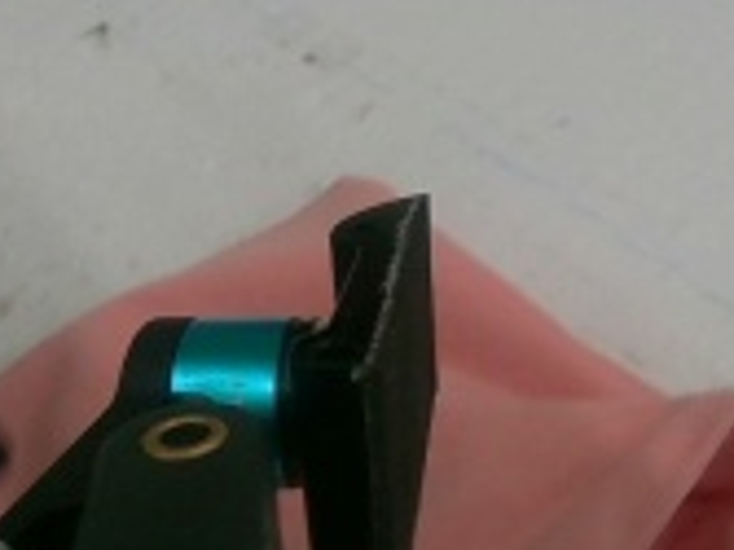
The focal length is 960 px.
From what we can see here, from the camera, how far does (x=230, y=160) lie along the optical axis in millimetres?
270

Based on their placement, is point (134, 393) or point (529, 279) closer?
point (134, 393)

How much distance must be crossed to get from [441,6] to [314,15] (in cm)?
4.1

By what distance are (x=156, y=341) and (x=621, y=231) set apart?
162 millimetres

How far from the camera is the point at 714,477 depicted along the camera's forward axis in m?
0.174

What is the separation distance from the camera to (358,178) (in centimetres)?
25.5

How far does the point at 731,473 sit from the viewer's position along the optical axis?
173mm

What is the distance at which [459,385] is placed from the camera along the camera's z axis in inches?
8.07

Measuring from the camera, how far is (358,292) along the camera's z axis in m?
0.090

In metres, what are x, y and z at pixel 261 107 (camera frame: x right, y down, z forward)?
(-0.029, -0.048, 0.283)

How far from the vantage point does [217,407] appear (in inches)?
3.08

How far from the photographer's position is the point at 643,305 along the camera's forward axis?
21.3cm

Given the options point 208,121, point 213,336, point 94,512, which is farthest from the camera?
point 208,121

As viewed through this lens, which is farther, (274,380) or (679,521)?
(679,521)

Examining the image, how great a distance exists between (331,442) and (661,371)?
0.453ft

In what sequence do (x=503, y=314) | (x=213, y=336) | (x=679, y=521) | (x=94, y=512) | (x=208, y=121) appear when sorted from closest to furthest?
(x=94, y=512) → (x=213, y=336) → (x=679, y=521) → (x=503, y=314) → (x=208, y=121)

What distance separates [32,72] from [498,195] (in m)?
0.159

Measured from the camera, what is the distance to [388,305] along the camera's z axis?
88mm

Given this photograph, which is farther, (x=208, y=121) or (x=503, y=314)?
(x=208, y=121)

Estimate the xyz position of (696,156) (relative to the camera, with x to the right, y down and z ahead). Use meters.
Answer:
(0.086, -0.031, 0.240)

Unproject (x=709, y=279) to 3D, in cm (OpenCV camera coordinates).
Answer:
(8.0, 0.1, 21.4)

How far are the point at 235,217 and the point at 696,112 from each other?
0.414ft

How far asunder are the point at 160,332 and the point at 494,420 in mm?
117
